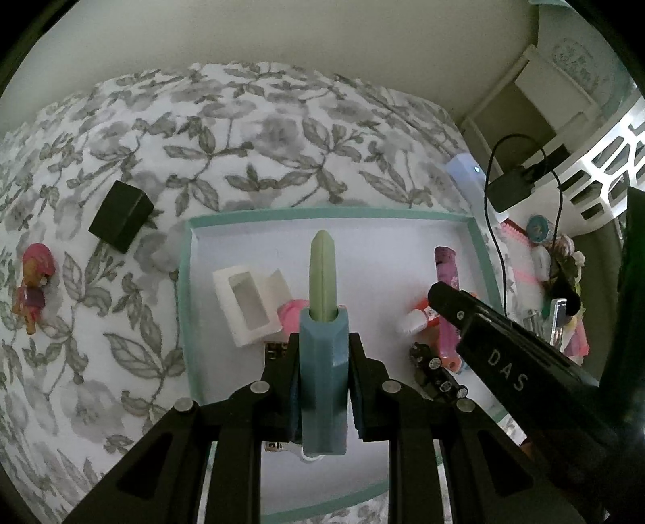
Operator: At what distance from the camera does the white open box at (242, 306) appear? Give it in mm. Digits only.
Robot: 146
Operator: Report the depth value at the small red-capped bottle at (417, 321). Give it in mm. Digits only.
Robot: 187
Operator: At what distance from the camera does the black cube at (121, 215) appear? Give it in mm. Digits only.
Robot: 140
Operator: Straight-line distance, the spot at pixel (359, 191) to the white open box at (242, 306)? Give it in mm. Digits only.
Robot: 161
